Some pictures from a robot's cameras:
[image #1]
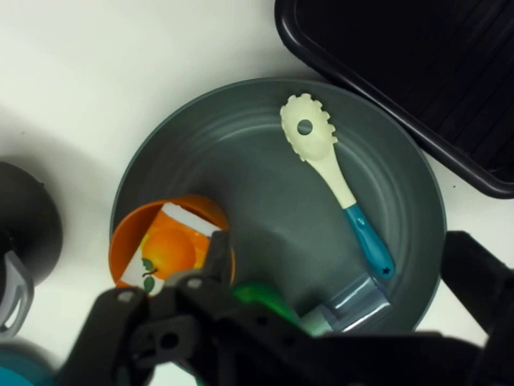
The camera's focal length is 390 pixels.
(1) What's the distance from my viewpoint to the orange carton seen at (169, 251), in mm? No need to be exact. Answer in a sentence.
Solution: The z-distance from the camera to the orange carton seen at (169, 251) is 221 mm.
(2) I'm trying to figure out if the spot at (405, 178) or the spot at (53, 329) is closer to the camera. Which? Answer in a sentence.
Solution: Between the spot at (405, 178) and the spot at (53, 329), the one more in the foreground is the spot at (405, 178).
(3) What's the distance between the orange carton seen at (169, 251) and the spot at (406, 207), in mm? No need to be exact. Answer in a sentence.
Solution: The distance separating the orange carton seen at (169, 251) and the spot at (406, 207) is roughly 189 mm.
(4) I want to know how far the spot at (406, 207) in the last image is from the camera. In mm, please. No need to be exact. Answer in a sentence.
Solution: The camera sees the spot at (406, 207) in the last image at a depth of 308 mm.
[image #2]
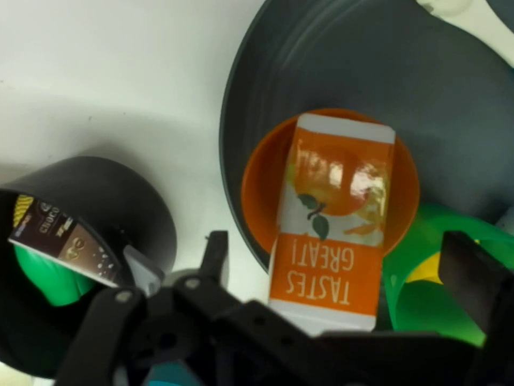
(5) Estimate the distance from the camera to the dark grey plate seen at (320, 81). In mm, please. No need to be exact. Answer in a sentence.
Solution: The dark grey plate seen at (320, 81) sits 238 mm from the camera.
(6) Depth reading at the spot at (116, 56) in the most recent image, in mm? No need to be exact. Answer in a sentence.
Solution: The distance between the lens and the spot at (116, 56) in the most recent image is 247 mm.
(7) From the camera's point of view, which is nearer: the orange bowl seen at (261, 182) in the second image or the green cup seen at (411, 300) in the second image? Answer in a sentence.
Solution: Of the orange bowl seen at (261, 182) in the second image and the green cup seen at (411, 300) in the second image, nearest the camera position is the orange bowl.
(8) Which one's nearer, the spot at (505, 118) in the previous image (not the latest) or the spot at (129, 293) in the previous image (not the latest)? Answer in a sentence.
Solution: Comparing the spot at (505, 118) in the previous image (not the latest) with the spot at (129, 293) in the previous image (not the latest), the nearer to the camera is the spot at (129, 293) in the previous image (not the latest).
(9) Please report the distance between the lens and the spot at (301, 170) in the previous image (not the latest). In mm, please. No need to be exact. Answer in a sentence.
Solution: Seen from the camera, the spot at (301, 170) in the previous image (not the latest) lies at a depth of 311 mm.
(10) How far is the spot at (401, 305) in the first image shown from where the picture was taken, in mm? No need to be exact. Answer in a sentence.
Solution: The spot at (401, 305) in the first image shown has a depth from the camera of 319 mm.
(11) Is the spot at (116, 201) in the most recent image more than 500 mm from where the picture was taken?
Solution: No
